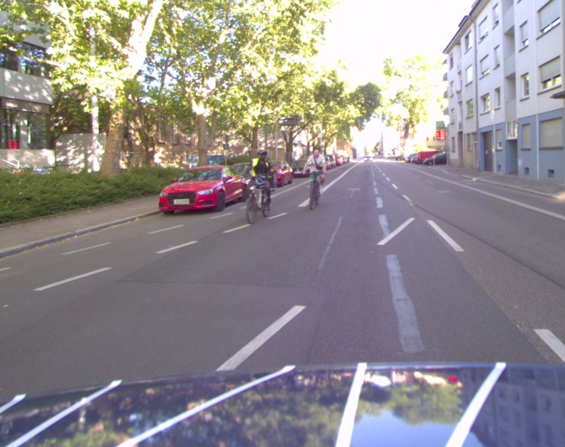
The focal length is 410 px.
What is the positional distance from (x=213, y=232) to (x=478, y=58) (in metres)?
27.5

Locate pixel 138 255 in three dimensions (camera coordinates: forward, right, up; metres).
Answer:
(8.43, -2.50, -0.51)

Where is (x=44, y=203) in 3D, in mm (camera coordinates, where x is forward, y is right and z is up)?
(12753, -6221, 711)

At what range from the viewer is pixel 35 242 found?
10191 millimetres

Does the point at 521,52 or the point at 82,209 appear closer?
the point at 82,209

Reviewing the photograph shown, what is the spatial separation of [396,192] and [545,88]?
9714 millimetres

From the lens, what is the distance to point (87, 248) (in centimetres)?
968

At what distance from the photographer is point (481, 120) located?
93.0 ft

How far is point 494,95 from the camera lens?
2465 centimetres

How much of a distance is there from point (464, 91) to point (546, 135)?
17559 mm

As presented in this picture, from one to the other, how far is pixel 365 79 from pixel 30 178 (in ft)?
144

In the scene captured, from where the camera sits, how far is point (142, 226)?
40.0 ft

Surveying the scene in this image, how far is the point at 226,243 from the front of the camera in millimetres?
8834

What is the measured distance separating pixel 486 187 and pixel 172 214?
14271 mm

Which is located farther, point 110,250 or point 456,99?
point 456,99

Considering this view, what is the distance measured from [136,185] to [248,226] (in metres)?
8.06

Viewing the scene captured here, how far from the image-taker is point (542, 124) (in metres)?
17.8

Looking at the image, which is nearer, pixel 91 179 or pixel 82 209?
pixel 82 209

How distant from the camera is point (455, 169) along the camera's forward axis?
1313 inches

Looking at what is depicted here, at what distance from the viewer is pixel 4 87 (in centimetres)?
2707

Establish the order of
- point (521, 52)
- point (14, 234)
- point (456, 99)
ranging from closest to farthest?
point (14, 234)
point (521, 52)
point (456, 99)

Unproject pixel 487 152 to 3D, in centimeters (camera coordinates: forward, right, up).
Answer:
(2831, 1570, 524)

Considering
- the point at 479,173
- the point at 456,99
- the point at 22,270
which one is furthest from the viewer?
the point at 456,99
